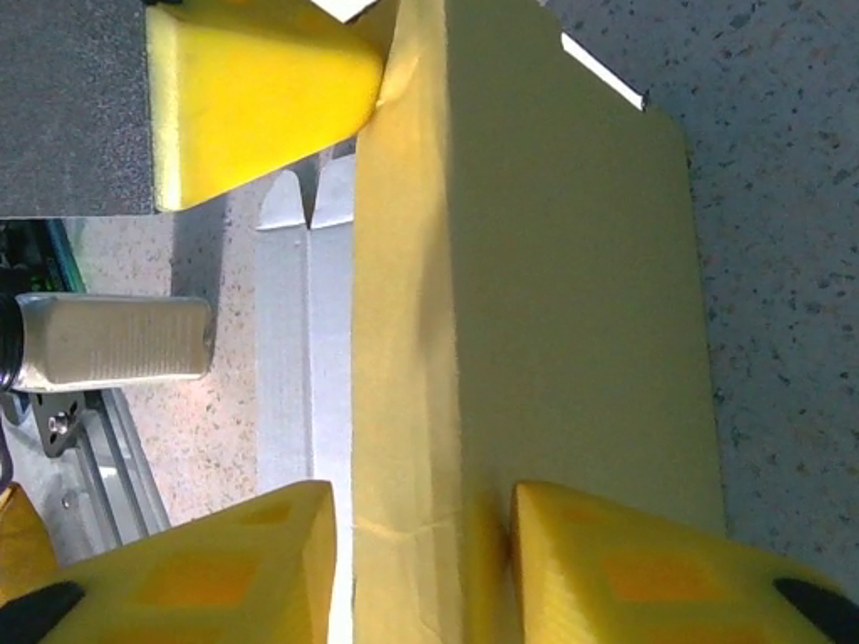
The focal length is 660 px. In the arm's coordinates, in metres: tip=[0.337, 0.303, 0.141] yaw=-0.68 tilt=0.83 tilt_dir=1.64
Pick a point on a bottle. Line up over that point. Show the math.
Bottle: pixel (27, 342)
Going straight down, the gripper lands at: (421, 513)
Offset right in the image ≈ -0.240 m
Offset up in the image ≈ 0.027 m
Image right, in the arm's axes = (cos(yaw), sin(yaw)) = (cos(-0.68), sin(-0.68)) = (0.778, -0.629)
Image up, in the arm's axes = (-sin(yaw), cos(yaw)) = (0.629, 0.778)
Move = offset right · image right + offset up · image up = -0.240 · (0.778, -0.629) + 0.027 · (0.629, 0.778) = (-0.170, 0.172) m
Target = tip + move = (0.337, 0.303) + (-0.170, 0.172) = (0.167, 0.475) m
Length of the move = √((-0.170)² + 0.172²) = 0.242 m
Lined up before moving (within 0.02 m)? 0.242 ≥ 0.02, so no
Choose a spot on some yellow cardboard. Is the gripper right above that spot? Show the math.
Yellow cardboard: pixel (531, 346)
Going straight down, the gripper lands at: (421, 513)
Offset right in the image ≈ 0.008 m
Offset up in the image ≈ 0.023 m
Image right, in the arm's axes = (cos(yaw), sin(yaw)) = (cos(-0.68), sin(-0.68)) = (0.778, -0.629)
Image up, in the arm's axes = (-sin(yaw), cos(yaw)) = (0.629, 0.778)
Move = offset right · image right + offset up · image up = 0.008 · (0.778, -0.629) + 0.023 · (0.629, 0.778) = (0.021, 0.013) m
Target = tip + move = (0.337, 0.303) + (0.021, 0.013) = (0.358, 0.316) m
Length of the move = √(0.021² + 0.013²) = 0.025 m
Lined up (within 0.02 m)? 0.025 ≥ 0.02, so no
